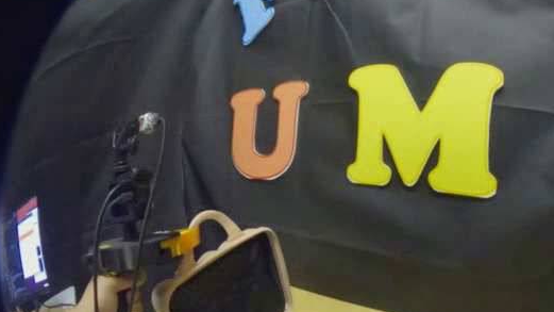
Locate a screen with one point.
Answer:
(28, 245)

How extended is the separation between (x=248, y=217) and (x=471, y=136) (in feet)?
2.527

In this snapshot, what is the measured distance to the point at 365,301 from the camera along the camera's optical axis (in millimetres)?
849

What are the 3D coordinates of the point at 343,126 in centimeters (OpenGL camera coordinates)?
(16.8, 9.0, -90.0)

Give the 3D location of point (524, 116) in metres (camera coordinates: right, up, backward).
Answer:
(0.479, 0.129, -0.588)

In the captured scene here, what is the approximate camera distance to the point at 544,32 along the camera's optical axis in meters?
0.559

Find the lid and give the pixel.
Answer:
(222,307)

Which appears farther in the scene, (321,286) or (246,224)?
(246,224)

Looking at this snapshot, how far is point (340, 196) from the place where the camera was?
2.928 feet

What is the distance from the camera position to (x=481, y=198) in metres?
0.647

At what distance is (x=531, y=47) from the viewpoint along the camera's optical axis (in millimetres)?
579

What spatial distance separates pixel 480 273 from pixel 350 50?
0.714m

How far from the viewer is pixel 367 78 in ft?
2.724

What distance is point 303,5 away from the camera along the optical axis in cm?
102.8

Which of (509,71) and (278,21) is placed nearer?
(509,71)

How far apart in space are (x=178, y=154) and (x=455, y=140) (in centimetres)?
112.7

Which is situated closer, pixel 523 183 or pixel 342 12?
pixel 523 183

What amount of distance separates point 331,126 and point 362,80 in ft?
0.539

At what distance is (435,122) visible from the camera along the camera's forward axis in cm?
71.6
